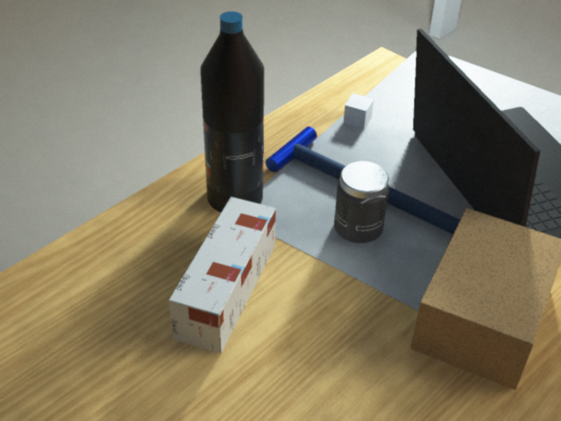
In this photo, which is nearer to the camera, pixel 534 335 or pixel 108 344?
pixel 534 335

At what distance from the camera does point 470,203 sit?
1.23 metres

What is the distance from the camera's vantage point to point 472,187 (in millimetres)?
1198

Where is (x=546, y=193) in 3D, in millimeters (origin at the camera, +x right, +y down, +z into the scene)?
(419, -27, 1234)

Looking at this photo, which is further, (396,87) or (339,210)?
(396,87)

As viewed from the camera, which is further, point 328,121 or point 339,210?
point 328,121

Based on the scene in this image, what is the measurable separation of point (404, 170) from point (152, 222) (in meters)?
0.42

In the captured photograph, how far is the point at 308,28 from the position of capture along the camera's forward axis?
3.10 meters

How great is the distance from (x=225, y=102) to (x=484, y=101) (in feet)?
1.17

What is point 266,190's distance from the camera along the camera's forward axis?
48.93 inches

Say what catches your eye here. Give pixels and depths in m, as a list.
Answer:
- laptop [486, 145]: 1.115 m
- hammer [334, 169]: 1.252 m

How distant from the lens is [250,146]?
1.12 m

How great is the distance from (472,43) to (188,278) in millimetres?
2343

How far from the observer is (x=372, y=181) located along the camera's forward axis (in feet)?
3.63

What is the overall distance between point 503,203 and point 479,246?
119mm

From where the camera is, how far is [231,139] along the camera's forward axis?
43.35 inches

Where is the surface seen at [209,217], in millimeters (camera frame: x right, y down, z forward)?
(-109, 11, 1195)

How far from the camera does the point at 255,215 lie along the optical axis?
3.564 ft
